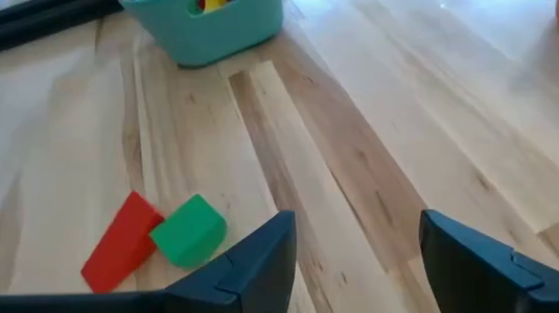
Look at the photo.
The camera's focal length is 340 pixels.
Operator: What is the depth gap between the gripper fingertips and the green block at column 188, row 237, along the approach direction only? I need it in m. Format: JSON
Robot: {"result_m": 0.081}
Operator: How far must the end effector move forward until its tips are level with the red block at column 125, row 248? I need it in m. Format: JSON
Robot: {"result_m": 0.085}
Operator: Estimate how far the green block at column 188, row 237 sits to the left or right of the gripper tips. I need it in m. Format: JSON Use signs: + is right.
Robot: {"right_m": -0.097}
Operator: How do I reposition the tool tip sideways and up or down so it's aimed at the red block at column 125, row 248? I need it in m. Format: JSON Positive means right and up.
Robot: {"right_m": -0.140, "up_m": -0.068}
Operator: In the gripper frame, how far must I translate up or down so I'm aligned with the green block at column 188, row 237? I need it in m. Format: JSON Positive means up.
Robot: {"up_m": -0.057}
